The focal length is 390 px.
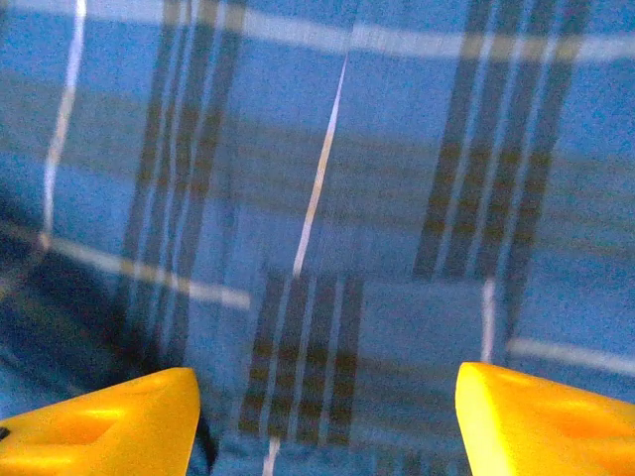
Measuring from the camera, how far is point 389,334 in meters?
0.15

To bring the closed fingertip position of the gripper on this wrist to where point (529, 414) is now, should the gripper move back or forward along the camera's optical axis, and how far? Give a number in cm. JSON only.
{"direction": "back", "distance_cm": 2.8}

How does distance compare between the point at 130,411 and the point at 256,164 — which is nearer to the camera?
the point at 130,411

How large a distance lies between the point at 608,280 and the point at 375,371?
0.280ft

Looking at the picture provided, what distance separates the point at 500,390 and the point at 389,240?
0.08 meters

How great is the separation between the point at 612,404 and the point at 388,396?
0.09m

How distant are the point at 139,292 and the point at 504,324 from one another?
0.484 feet

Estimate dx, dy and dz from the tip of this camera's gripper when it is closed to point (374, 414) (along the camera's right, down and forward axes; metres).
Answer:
(0.019, 0.030, 0.053)

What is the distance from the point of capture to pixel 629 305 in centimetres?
12.9

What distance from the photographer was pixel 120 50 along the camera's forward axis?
0.17 metres

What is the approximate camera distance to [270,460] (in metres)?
0.15

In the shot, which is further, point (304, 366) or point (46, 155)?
point (46, 155)

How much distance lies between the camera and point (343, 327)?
0.15m

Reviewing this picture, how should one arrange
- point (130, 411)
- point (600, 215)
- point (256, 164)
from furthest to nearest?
1. point (256, 164)
2. point (600, 215)
3. point (130, 411)

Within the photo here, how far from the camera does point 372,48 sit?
151 mm

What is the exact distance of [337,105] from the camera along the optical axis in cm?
15.3

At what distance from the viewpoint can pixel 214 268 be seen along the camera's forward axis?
162 mm

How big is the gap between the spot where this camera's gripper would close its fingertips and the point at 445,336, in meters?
0.07

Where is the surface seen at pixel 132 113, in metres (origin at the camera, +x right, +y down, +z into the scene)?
(-0.081, -0.056, 0.171)

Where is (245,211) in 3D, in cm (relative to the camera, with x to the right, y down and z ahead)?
(-2.9, -1.2, 16.0)

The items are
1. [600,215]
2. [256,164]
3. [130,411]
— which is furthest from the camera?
[256,164]

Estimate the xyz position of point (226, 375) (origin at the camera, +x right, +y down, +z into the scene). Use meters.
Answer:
(-0.037, 0.054, 0.159)

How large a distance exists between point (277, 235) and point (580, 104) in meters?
0.12

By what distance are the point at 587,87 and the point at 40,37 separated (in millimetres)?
231

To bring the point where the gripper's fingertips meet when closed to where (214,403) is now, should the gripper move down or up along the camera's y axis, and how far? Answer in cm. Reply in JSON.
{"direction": "down", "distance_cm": 3.2}

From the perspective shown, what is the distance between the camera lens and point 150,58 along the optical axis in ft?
0.55
